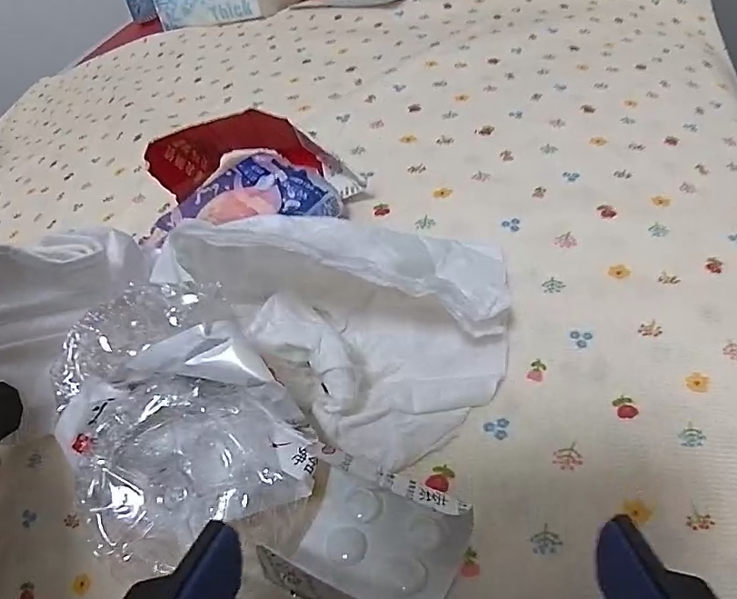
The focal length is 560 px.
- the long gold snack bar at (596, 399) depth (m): Not visible.
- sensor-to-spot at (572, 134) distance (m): 0.245
